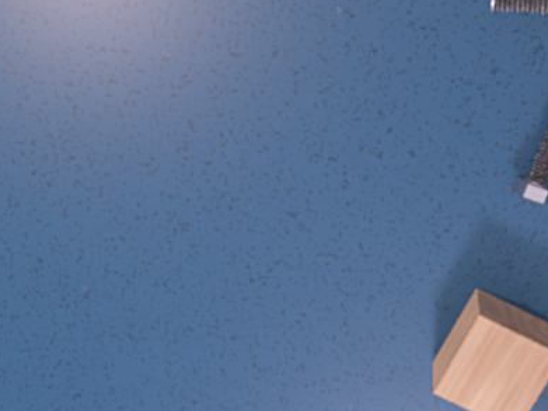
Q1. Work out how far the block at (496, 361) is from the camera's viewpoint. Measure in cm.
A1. The camera is 39.4 cm from the block at (496, 361).

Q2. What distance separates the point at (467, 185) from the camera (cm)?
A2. Estimated at 40.4 cm.

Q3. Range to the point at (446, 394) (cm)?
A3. Somewhere near 40.2 cm.

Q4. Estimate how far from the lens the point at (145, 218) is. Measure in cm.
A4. 43.3 cm or so.

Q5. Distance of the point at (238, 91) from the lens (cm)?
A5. Maybe 40.9 cm.

